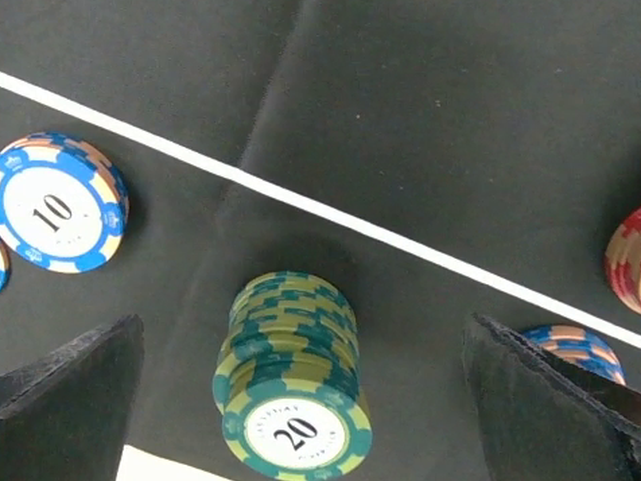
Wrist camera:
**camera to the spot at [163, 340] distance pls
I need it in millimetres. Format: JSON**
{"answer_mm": 201}

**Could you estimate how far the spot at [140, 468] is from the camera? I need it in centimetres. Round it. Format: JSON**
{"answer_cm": 24}

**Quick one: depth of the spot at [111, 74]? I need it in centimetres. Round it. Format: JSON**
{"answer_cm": 16}

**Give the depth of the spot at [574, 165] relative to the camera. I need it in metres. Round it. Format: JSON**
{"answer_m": 0.16}

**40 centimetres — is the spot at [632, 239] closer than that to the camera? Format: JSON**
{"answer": true}

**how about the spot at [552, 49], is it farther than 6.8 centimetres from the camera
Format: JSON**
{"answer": true}

